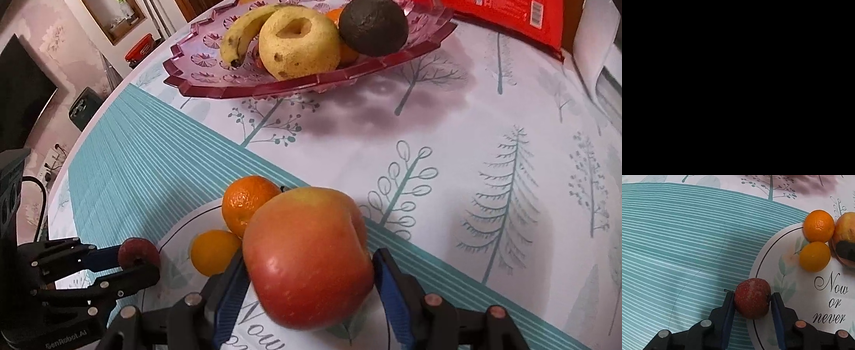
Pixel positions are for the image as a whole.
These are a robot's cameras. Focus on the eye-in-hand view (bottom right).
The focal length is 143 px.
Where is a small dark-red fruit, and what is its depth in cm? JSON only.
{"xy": [752, 302], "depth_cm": 9.9}
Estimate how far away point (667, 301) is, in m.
0.116
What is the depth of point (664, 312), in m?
0.112
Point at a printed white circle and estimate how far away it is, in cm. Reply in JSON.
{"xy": [832, 301], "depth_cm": 14.6}
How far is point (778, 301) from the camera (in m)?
0.099
